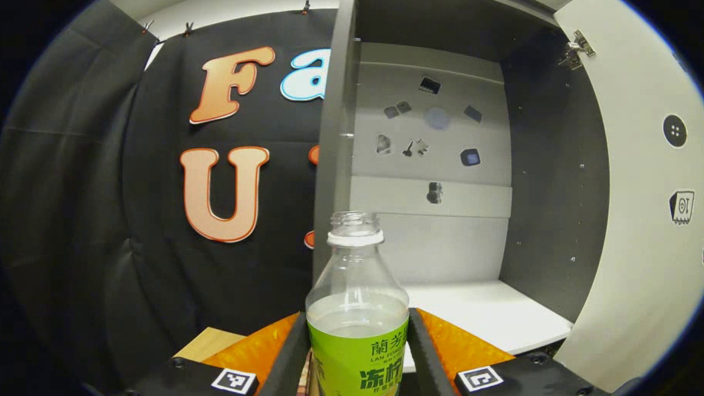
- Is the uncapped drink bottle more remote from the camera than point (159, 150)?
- no
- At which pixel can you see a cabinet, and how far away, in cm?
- (480, 307), 34.8 centimetres
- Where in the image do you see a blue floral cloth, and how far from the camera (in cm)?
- not in frame
